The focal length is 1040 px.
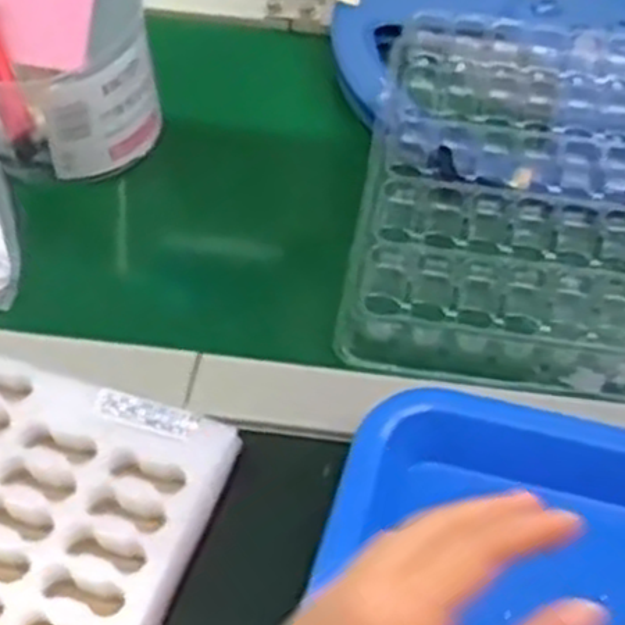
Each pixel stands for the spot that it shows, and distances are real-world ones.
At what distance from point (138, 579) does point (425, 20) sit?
0.40 meters

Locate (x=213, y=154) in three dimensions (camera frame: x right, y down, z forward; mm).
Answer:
(-80, -127, 857)

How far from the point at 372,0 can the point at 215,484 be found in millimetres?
411

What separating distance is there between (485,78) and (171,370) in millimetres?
271

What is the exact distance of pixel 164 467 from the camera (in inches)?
18.17

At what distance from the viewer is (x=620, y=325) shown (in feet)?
1.72

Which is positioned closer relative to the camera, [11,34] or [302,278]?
[11,34]

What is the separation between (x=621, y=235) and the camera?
0.56m

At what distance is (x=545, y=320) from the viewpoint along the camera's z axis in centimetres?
52.7

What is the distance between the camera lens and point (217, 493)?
0.46 meters

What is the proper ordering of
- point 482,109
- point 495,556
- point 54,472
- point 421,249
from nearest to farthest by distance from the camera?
point 495,556 → point 54,472 → point 421,249 → point 482,109

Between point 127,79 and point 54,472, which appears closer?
point 54,472

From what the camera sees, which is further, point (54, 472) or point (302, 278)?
point (302, 278)

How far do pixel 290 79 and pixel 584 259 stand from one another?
1.026 ft

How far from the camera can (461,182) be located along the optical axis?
58.4 cm

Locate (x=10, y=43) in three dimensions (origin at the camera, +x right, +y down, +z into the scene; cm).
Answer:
(-16.7, -14.8, 59.7)

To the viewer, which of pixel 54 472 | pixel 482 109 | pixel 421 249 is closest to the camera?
pixel 54 472

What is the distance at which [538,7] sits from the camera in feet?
2.33

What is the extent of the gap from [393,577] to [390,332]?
0.24m

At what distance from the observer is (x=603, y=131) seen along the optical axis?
0.61m

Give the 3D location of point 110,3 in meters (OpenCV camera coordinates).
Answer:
(-0.115, -0.176, 0.614)

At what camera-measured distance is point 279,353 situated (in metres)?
1.00

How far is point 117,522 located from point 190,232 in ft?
1.64
